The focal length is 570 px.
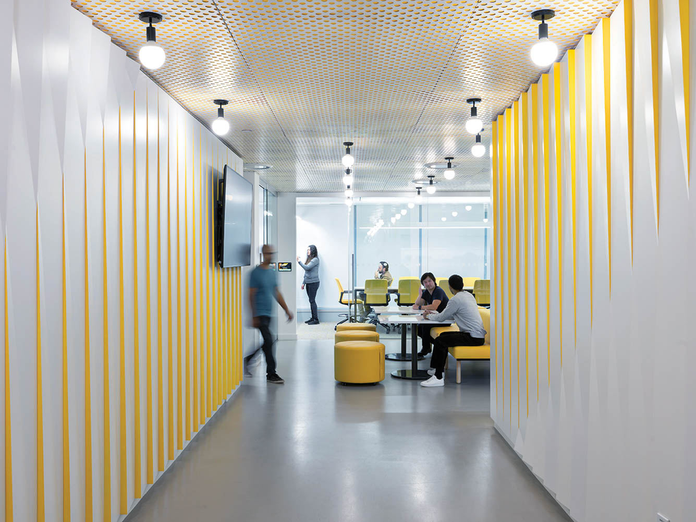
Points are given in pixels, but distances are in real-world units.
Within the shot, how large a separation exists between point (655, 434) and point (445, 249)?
10.6 meters

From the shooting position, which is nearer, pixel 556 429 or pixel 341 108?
pixel 556 429

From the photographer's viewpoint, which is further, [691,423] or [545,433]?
[545,433]

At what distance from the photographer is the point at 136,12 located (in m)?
3.14

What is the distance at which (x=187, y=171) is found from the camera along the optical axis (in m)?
5.18

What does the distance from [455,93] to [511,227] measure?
1304 millimetres

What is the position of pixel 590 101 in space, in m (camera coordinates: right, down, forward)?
(1.42, -0.93, 3.36)

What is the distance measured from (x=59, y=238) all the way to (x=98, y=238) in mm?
467

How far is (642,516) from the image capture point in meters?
2.65

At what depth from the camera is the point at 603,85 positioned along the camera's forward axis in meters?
3.14

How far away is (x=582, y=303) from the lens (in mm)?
3456

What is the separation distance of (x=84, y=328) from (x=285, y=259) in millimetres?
8611

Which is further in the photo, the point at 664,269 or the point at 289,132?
the point at 289,132

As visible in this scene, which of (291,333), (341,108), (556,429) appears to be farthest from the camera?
(291,333)

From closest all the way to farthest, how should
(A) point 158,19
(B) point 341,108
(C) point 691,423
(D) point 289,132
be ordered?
(C) point 691,423 → (A) point 158,19 → (B) point 341,108 → (D) point 289,132

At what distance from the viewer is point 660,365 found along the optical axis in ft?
8.35

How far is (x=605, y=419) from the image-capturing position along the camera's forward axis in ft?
10.1

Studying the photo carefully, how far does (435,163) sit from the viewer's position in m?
8.55

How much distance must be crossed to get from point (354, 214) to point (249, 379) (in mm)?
5994

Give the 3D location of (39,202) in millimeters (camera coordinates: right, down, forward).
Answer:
(-1406, -266, 2608)

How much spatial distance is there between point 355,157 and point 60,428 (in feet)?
18.8

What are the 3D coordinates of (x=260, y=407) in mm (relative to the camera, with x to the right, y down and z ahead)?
(-965, 1608, 6312)

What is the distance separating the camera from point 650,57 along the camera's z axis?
8.62 feet
